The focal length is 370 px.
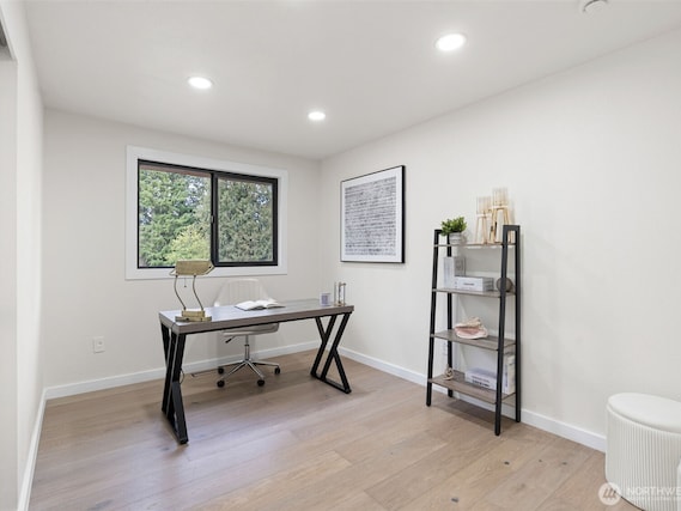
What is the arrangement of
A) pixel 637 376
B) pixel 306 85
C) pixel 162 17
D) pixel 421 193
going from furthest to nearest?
pixel 421 193 > pixel 306 85 > pixel 637 376 > pixel 162 17

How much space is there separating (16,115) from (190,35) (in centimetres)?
92

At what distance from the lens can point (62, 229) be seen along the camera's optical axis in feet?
9.36

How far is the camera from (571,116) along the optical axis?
2.34m

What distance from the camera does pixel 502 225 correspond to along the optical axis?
2.56 m

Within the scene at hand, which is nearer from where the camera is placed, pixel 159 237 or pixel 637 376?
pixel 637 376

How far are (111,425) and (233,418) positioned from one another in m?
0.80

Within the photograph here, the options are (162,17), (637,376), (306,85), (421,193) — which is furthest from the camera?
(421,193)

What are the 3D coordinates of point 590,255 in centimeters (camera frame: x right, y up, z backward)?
(150, 0, -227)

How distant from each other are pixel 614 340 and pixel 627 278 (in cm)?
36

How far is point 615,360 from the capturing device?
2.17m

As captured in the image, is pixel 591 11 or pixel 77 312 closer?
pixel 591 11

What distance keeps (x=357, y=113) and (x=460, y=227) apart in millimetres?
1251

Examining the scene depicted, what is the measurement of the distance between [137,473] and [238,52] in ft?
7.83

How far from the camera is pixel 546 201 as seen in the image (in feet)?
8.05

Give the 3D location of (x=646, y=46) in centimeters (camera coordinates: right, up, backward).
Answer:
(166, 114, -206)

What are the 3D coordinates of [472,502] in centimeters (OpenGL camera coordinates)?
(62, -117, -176)

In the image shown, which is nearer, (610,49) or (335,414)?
(610,49)

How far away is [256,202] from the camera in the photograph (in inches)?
160

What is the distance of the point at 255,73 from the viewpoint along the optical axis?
2328 mm

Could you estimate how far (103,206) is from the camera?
3.03 m

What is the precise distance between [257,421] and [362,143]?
277cm

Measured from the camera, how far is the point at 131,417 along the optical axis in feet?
8.36
